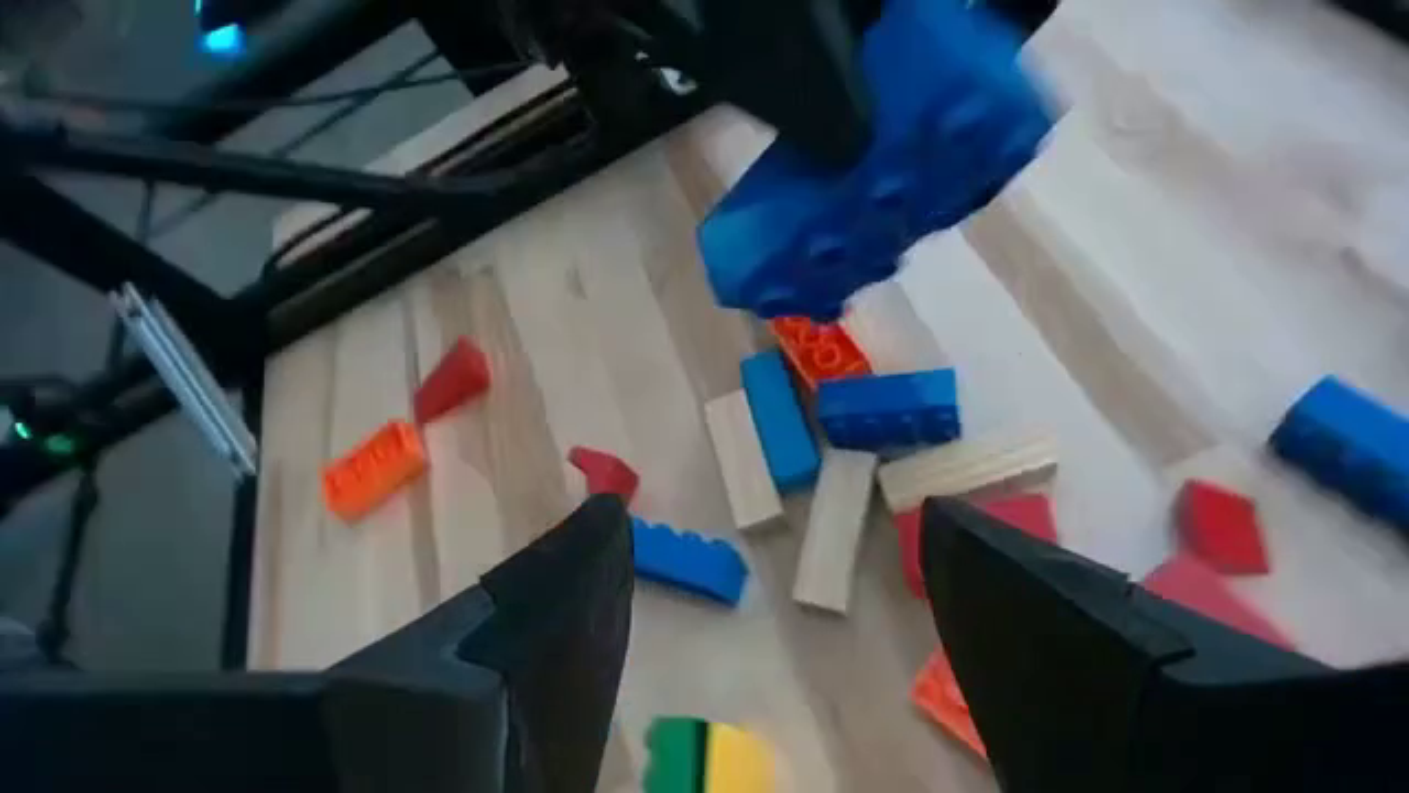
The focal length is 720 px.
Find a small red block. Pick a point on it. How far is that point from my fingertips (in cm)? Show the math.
Where the fingertips would meet: pixel (786, 525), depth: about 10.9 cm
Small red block: pixel (456, 382), depth: about 47.8 cm
Ahead = object depth - fingertip depth = 47.8 - 10.9 = 36.9 cm
Right of the fingertips: about -18.4 cm
Down from the fingertips: about -3.2 cm
Total distance = sqrt(ahead^2 + right^2 + down^2) = sqrt(36.9^2 + (-18.4)^2 + (-3.2)^2) = 41.4 cm
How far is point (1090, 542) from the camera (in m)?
0.30
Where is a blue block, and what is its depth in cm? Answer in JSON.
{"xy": [789, 448], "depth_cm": 35.9}
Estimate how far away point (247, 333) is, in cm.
55.9
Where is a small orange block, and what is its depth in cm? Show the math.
Pixel: (384, 463)
Edge pixels: (326, 504), (418, 439)
Size in pixels = sqrt((418 - 326)^2 + (504 - 439)^2) = 113 px
Actual size: about 7.1 cm
Distance from the camera = focal length * actual size / size in pixels = 720 * 7.1 / 113 = 45.2 cm
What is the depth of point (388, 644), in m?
0.06
